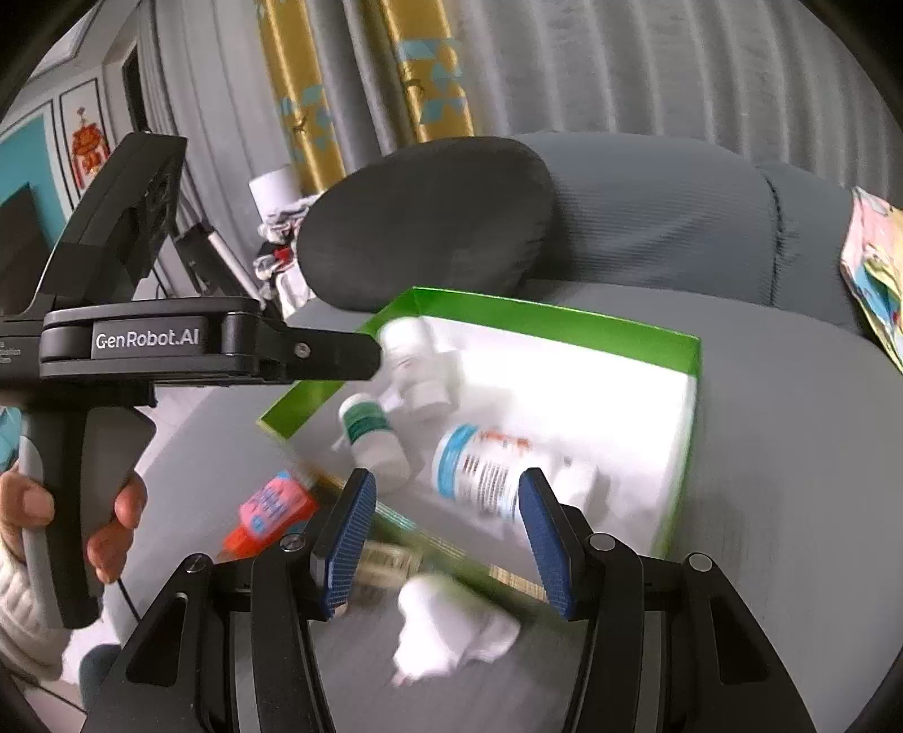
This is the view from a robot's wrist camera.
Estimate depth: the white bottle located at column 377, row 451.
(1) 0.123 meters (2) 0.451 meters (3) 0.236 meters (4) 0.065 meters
(3)
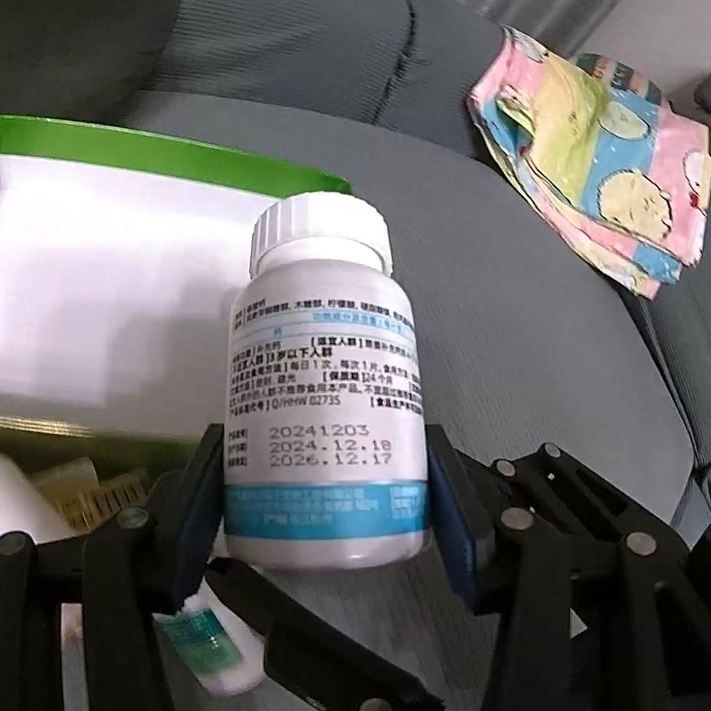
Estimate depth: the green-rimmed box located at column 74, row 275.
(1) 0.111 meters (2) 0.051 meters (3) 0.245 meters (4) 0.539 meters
(3)
